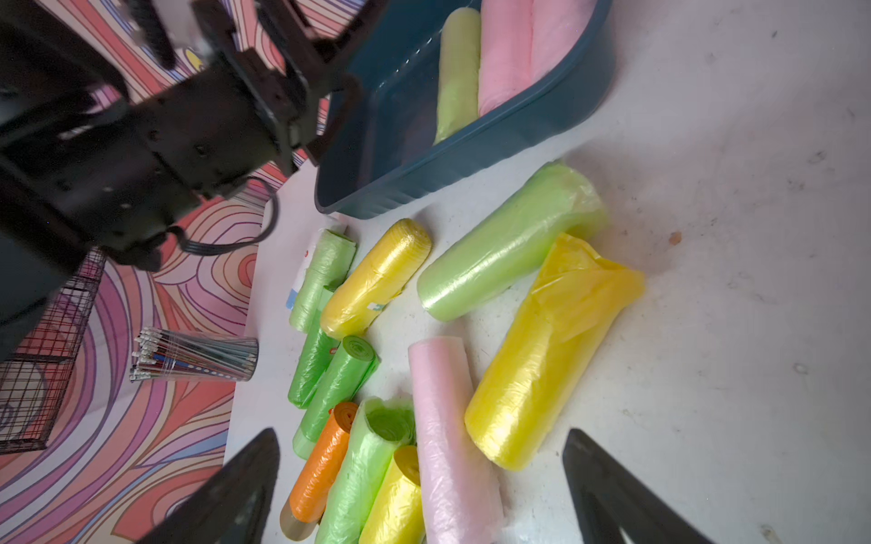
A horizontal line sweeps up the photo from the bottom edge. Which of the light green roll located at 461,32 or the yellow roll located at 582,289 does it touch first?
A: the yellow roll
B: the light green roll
A
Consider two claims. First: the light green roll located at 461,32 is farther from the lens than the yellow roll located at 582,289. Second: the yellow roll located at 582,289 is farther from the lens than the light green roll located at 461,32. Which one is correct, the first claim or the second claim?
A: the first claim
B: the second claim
A
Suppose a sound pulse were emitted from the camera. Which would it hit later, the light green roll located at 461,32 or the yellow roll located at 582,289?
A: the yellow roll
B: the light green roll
B
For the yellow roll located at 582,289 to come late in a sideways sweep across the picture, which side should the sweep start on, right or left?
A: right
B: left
B
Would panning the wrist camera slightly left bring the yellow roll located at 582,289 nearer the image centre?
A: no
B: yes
A
